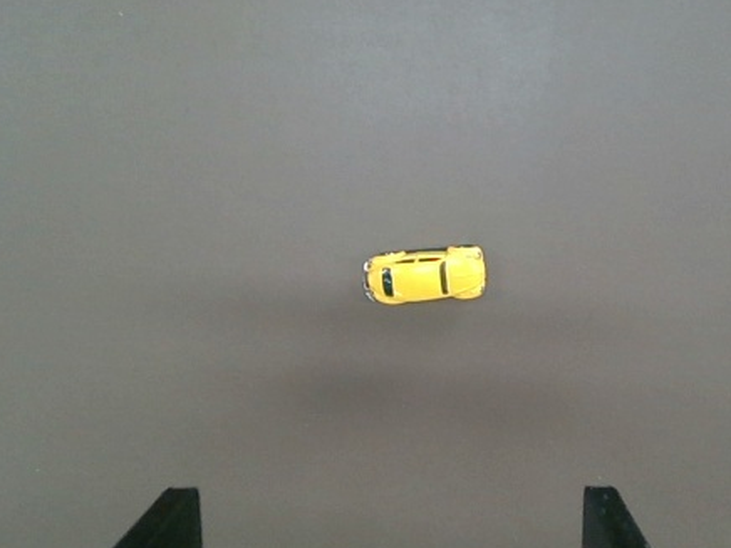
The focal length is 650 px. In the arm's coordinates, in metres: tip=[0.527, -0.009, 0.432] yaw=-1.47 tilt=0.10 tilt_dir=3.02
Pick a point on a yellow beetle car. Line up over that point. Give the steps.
Yellow beetle car: pixel (426, 274)
Spot straight below the gripper: (433, 236)
Error right in the image ≈ -0.006 m
Error up in the image ≈ -0.028 m
Image right, in the arm's axes = (cos(yaw), sin(yaw)) = (cos(-1.47), sin(-1.47)) = (0.101, -0.995)
Image up, in the arm's axes = (-sin(yaw), cos(yaw)) = (0.995, 0.101)
Move = error right * image right + error up * image up = -0.006 * (0.101, -0.995) + (-0.028) * (0.995, 0.101) = (-0.028, 0.003) m
New position = tip + move = (0.527, -0.009) + (-0.028, 0.003) = (0.499, -0.006) m
Length of the move = sqrt((-0.028)^2 + 0.003^2) = 0.028 m
Lined up to begin with (within 0.02 m)? 0.028 >= 0.02, so no
